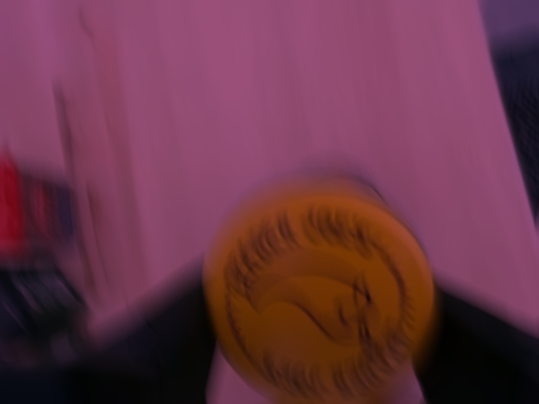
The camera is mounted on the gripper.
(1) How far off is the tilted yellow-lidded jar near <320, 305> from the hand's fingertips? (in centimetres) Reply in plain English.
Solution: The gap between the jaw tips and the tilted yellow-lidded jar near <320, 305> is about 3.1 cm.
